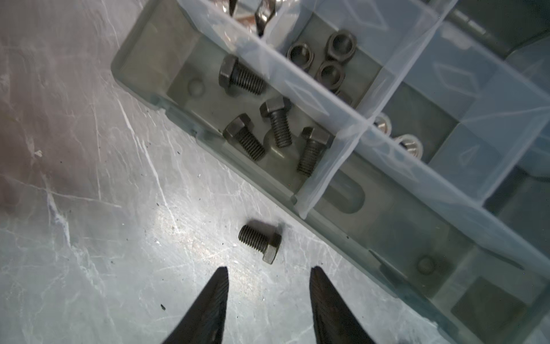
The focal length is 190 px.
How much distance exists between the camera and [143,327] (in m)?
0.181

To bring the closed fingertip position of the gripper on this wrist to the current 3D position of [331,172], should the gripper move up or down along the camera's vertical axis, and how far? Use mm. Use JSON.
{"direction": "up", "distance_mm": 47}

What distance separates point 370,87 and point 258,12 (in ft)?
0.330

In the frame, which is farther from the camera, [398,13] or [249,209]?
[249,209]

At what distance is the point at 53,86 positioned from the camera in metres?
0.176

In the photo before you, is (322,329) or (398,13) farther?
(398,13)

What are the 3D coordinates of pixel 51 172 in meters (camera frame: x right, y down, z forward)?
(-0.203, 0.005, 0.180)

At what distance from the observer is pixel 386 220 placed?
16.2 cm

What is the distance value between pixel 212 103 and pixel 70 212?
0.165 meters

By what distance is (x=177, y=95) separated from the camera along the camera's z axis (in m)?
0.167

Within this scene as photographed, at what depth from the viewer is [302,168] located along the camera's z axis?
0.148 m

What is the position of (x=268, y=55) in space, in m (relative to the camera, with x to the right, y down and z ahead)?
(0.000, -0.059, 0.109)

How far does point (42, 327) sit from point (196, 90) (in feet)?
0.859

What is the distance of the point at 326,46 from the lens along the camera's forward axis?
154mm

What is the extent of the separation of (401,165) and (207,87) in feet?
0.514

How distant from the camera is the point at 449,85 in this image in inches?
5.16

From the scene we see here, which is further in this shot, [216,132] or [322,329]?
[216,132]

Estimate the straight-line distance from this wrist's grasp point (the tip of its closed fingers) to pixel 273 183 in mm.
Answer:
79

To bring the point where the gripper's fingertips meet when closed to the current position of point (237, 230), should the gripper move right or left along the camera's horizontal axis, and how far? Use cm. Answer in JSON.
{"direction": "left", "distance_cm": 2.6}

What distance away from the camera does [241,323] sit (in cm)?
17.5

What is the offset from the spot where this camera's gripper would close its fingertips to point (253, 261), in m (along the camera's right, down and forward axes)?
(-0.012, 0.029, 0.078)

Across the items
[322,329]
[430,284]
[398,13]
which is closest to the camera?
[322,329]

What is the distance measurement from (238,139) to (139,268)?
0.484 feet

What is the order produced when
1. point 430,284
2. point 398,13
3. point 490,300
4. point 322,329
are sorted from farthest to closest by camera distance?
point 430,284, point 490,300, point 398,13, point 322,329

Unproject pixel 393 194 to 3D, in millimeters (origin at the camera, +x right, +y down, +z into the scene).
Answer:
(104, 21, 161)

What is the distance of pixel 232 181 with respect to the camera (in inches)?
6.71

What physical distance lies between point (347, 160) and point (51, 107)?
0.887 feet
